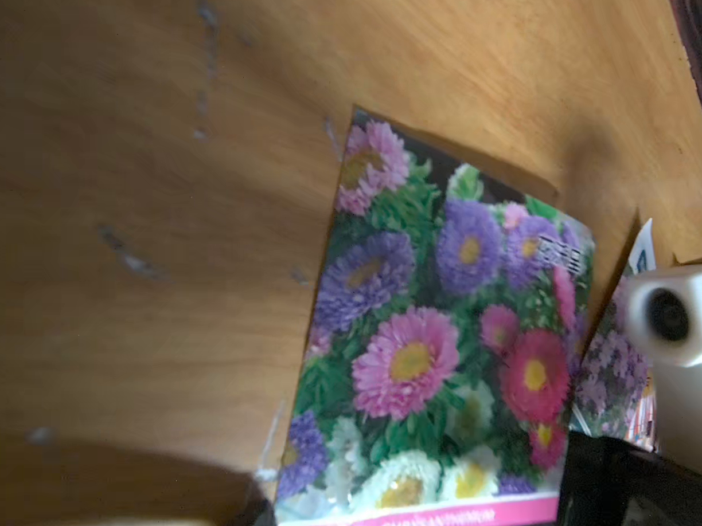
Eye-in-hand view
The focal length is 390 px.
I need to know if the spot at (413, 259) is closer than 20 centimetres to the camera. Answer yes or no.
yes
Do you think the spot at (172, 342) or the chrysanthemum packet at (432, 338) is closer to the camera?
the spot at (172, 342)
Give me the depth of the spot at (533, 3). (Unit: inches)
6 inches
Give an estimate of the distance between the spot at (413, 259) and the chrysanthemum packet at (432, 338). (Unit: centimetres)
3 centimetres
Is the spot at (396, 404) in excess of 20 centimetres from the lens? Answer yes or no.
no
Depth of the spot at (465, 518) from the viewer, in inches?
5 inches
